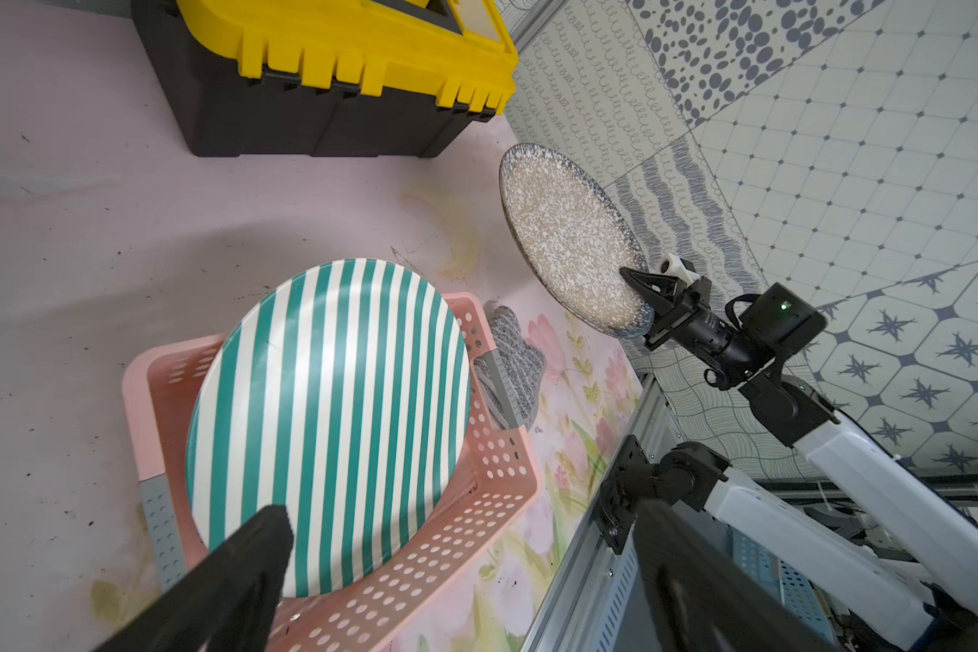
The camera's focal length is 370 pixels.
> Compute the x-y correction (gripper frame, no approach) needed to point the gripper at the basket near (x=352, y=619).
0.079 m left, then 0.206 m down
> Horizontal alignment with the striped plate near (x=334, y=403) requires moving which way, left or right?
Left
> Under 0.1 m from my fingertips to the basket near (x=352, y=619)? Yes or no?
No
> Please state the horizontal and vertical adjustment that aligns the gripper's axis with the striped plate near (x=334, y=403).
0.100 m left, then 0.095 m down
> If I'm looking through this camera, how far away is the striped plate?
0.283 m
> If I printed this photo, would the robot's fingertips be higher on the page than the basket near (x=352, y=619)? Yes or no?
Yes
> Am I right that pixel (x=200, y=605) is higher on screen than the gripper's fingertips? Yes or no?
No
